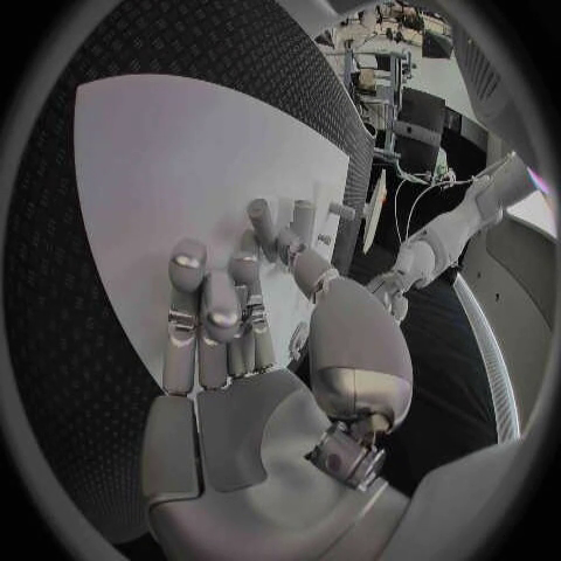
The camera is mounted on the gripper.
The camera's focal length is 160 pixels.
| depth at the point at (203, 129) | 7.0 cm. |
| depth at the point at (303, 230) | 14.7 cm. |
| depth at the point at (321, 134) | 17.3 cm. |
